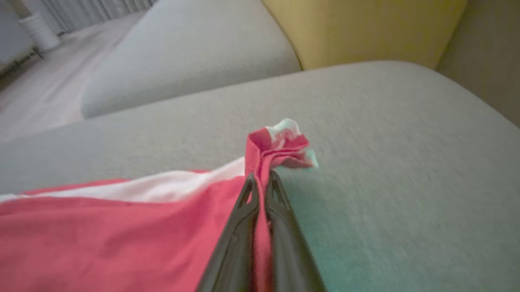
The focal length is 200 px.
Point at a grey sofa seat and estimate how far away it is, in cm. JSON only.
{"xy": [203, 45], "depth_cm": 49.8}
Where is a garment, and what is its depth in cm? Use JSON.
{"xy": [91, 239], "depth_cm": 16.6}
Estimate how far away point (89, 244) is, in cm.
16.4
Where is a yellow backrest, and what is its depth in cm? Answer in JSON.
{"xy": [340, 31], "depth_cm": 37.4}
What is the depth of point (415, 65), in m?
0.304
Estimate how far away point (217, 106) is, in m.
0.282
